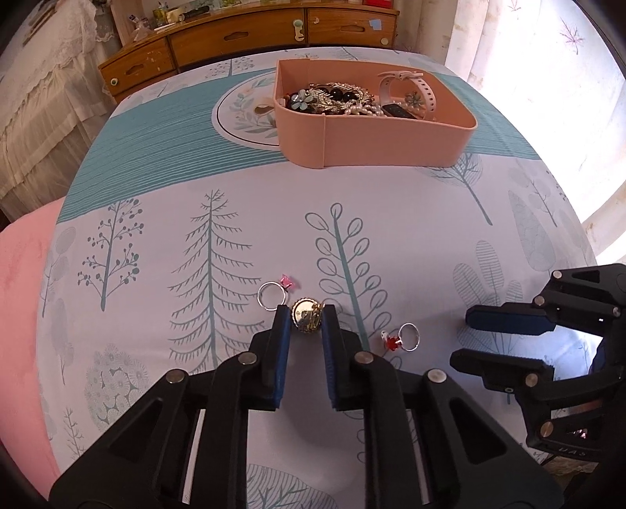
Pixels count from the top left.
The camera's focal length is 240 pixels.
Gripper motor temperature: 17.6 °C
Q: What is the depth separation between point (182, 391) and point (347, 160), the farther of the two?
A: Point (347, 160) is farther by 118 millimeters.
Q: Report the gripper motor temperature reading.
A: 17.6 °C
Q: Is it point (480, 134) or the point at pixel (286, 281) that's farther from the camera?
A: Point (480, 134) is more distant.
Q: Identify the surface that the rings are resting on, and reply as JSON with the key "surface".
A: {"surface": "table with a white and teal cover printed with trees and leaves"}
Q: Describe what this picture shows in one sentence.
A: Black robot grippers reach over a table with a leaf-and-tree patterned cover, where two rings and a small round gold item lie in front of a pink container of jewelry.
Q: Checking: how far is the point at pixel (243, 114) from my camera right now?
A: About 225 millimeters.
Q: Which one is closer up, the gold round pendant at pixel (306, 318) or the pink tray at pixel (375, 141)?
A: That would be the gold round pendant.
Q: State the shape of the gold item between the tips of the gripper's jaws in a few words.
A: Round
